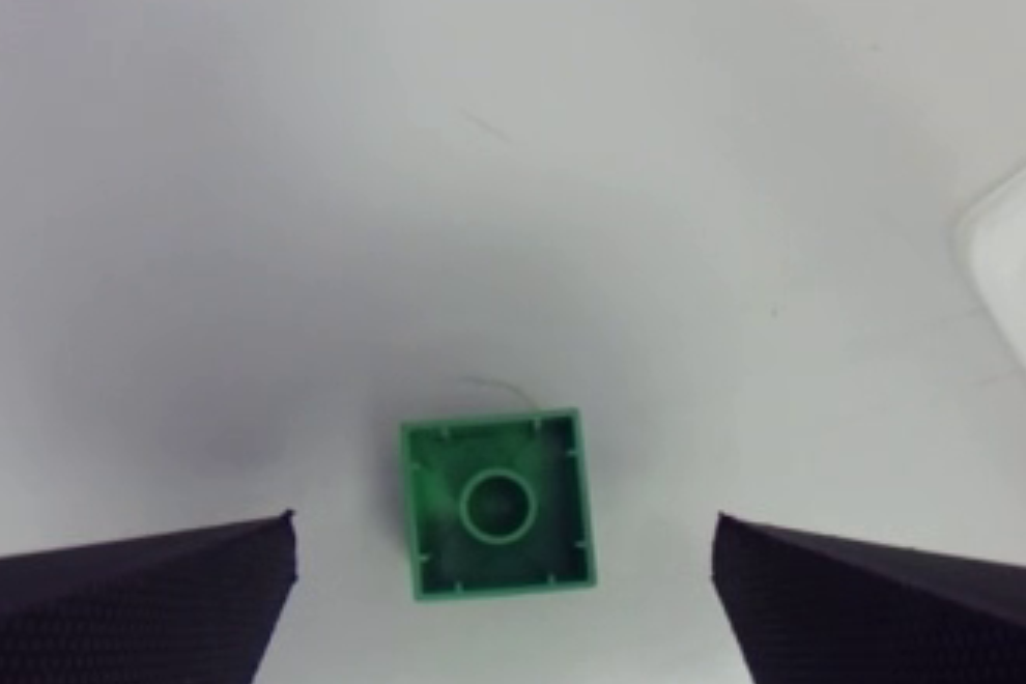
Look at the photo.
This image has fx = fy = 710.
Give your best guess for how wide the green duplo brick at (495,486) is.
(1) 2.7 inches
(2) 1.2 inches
(2) 1.2 inches
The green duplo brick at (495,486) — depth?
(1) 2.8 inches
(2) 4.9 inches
(2) 4.9 inches
